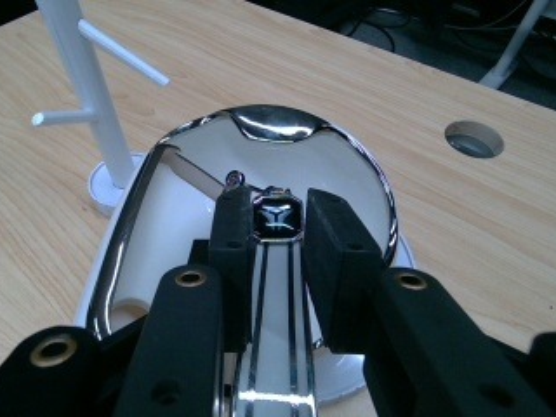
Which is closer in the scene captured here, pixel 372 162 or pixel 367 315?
pixel 367 315

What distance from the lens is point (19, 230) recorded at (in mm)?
272

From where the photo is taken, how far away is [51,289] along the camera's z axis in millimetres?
245

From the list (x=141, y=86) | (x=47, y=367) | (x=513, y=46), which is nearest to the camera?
(x=47, y=367)

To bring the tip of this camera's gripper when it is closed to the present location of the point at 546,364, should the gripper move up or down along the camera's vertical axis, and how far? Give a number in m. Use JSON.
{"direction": "down", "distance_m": 0.017}

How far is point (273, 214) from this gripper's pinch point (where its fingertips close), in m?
0.005

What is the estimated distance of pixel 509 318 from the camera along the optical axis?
251 millimetres

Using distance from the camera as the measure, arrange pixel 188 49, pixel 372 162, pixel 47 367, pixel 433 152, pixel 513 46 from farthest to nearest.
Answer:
1. pixel 513 46
2. pixel 188 49
3. pixel 433 152
4. pixel 372 162
5. pixel 47 367

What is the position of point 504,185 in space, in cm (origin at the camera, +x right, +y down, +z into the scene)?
(18.3, -1.9, 32.1)

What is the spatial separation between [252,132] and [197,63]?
277 millimetres

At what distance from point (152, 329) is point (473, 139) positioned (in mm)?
377

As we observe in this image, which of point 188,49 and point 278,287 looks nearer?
point 278,287

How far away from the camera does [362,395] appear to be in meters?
0.216

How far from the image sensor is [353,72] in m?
0.410

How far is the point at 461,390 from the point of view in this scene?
0.164 feet

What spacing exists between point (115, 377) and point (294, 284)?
0.046 meters

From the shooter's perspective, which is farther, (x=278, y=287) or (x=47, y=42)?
(x=47, y=42)

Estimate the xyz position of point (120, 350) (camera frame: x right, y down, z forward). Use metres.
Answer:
(-0.028, 0.025, 0.064)

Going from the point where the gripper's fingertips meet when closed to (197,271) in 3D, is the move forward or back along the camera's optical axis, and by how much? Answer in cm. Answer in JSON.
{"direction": "back", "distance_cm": 4.0}

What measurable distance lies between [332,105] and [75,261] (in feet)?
0.881

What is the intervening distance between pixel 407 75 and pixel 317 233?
14.62 inches

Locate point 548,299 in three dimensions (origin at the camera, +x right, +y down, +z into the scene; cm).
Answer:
(17.6, 6.0, 26.1)

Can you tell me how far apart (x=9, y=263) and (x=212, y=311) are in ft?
0.873

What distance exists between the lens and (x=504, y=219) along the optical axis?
0.983 feet

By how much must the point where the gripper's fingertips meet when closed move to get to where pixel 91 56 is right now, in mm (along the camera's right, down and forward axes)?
(-106, -93, 93)

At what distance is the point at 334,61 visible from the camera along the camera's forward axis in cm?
42.1

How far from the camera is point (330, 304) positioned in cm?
8.1
